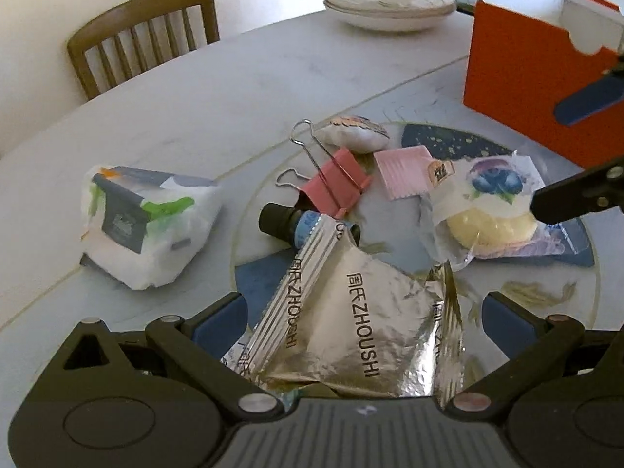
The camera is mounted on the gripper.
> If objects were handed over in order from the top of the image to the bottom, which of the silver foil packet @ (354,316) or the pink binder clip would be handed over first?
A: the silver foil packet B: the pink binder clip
B: the pink binder clip
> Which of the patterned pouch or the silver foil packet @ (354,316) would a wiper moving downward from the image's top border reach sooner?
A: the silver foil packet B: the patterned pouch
B: the patterned pouch
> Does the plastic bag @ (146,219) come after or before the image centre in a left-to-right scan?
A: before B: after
A: before
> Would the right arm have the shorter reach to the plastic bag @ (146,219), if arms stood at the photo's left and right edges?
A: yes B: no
B: no
